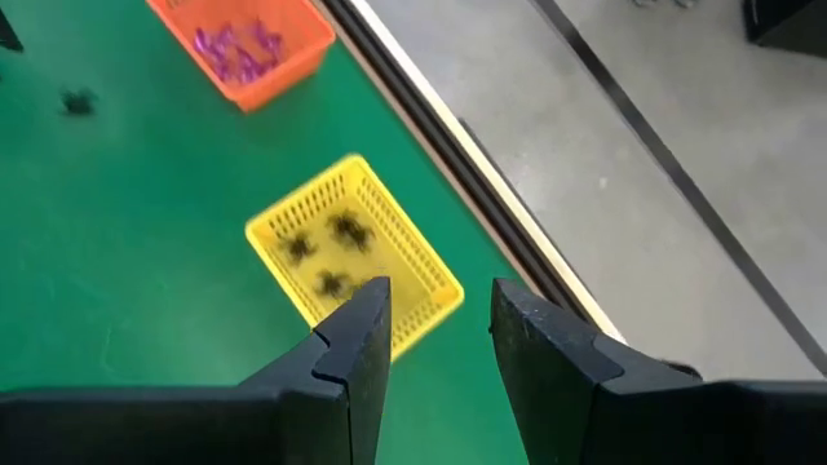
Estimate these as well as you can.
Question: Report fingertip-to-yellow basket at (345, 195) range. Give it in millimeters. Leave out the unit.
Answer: 305

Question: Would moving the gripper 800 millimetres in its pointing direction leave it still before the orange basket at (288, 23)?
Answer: No

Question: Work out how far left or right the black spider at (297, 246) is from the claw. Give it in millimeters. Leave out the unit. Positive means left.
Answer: 114

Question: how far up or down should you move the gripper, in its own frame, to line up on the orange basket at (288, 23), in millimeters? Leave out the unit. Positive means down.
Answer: -102

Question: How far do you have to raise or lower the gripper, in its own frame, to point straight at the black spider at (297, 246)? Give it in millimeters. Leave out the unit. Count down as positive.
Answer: 91

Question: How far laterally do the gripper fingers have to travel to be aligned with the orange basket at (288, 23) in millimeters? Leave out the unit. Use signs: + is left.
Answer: 134

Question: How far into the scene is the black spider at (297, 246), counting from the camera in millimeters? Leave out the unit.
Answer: 382

